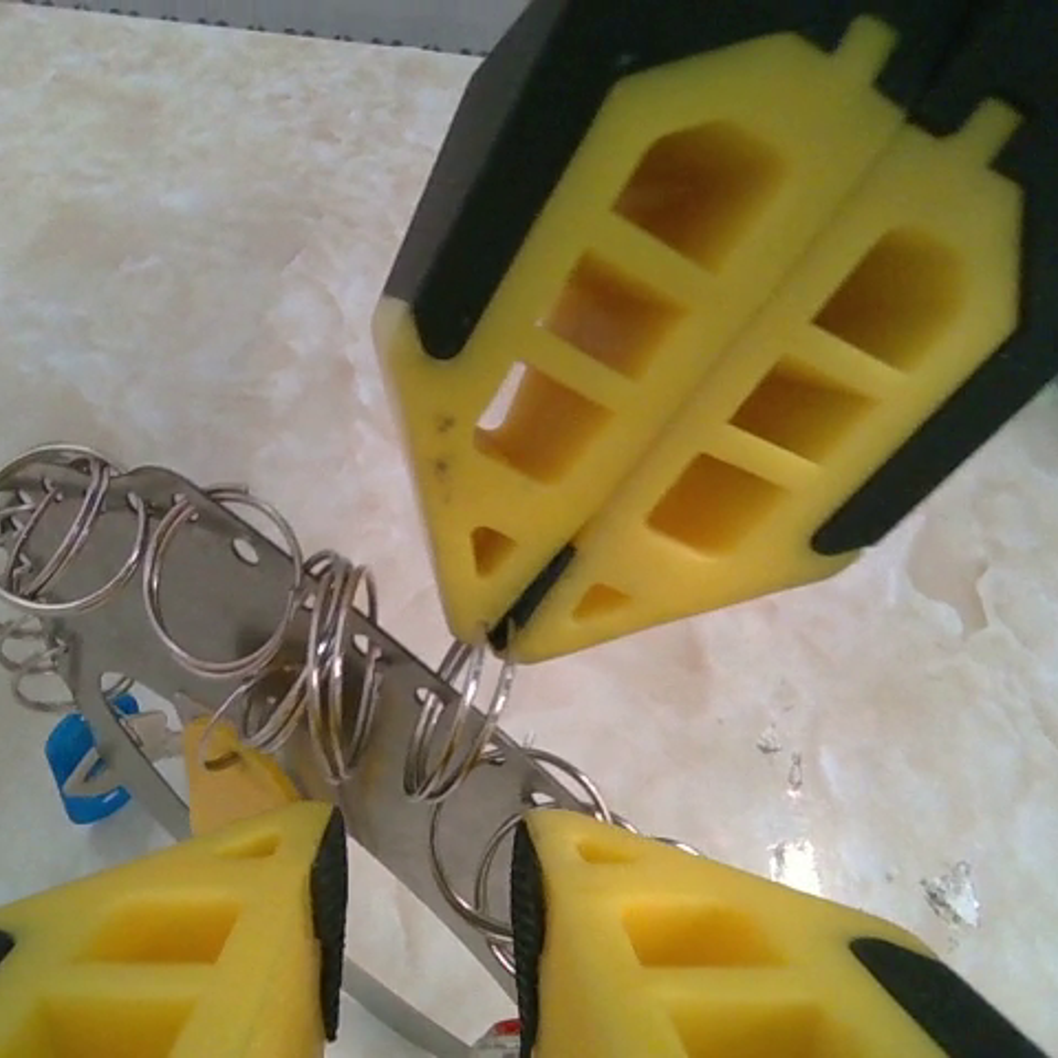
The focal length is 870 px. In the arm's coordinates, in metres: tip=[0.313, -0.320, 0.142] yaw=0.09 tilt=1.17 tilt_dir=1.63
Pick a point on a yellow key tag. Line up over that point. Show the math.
Yellow key tag: at (236, 772)
Spot straight below the gripper: (418, 912)
Offset right in the image ≈ -0.025 m
Offset up in the image ≈ 0.017 m
Image right, in the arm's axes = (cos(yaw), sin(yaw)) = (cos(0.09), sin(0.09)) = (0.996, 0.090)
Image up, in the arm's axes = (-sin(yaw), cos(yaw)) = (-0.090, 0.996)
Move = offset right · image right + offset up · image up = -0.025 · (0.996, 0.090) + 0.017 · (-0.090, 0.996) = (-0.026, 0.015) m
Goal = tip + move = (0.313, -0.320) + (-0.026, 0.015) = (0.287, -0.305) m
Distance to move = √((-0.026)² + 0.015²) = 0.030 m
Lined up already (within 0.02 m)? 0.030 ≥ 0.02, so no
